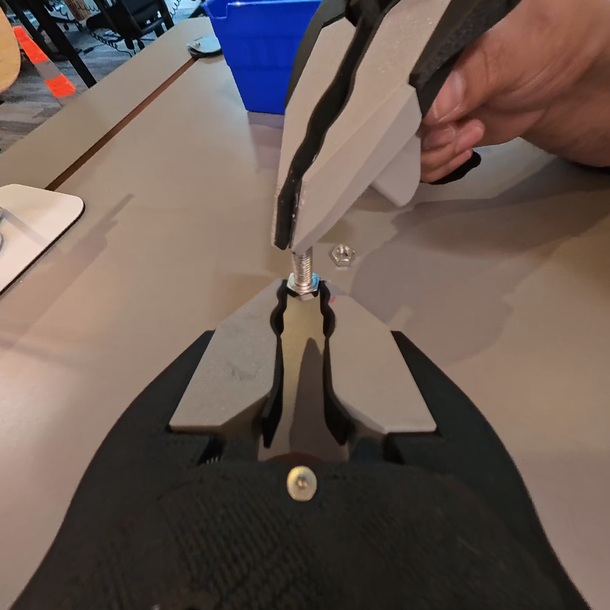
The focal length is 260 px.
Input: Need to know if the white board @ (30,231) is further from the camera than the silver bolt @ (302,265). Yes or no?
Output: yes
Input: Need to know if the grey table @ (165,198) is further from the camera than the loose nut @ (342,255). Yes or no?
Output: yes
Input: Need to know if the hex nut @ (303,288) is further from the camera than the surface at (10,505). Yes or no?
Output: no
